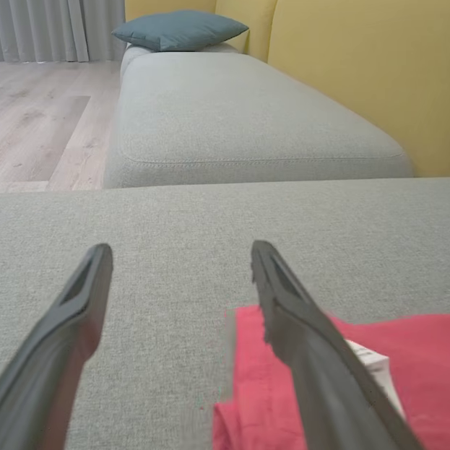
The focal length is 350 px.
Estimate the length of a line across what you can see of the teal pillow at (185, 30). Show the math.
Actual span: about 63.1 cm
Edge pixels: (114, 30), (245, 30)
Span in pixels = 245 - 114 = 131 px
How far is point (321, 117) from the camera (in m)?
0.71
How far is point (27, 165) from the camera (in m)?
1.36
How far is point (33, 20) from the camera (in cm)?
318.8
